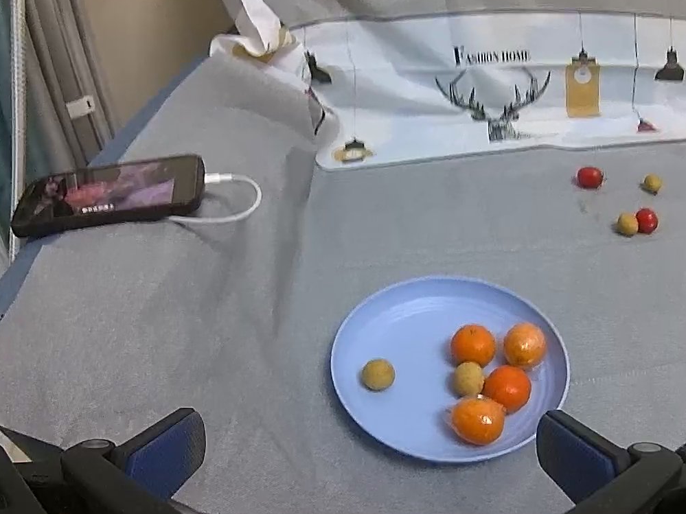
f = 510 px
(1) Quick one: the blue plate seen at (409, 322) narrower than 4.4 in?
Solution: no
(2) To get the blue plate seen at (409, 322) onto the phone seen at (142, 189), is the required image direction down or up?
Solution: up
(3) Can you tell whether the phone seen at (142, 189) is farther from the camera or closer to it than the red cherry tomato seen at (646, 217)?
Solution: closer
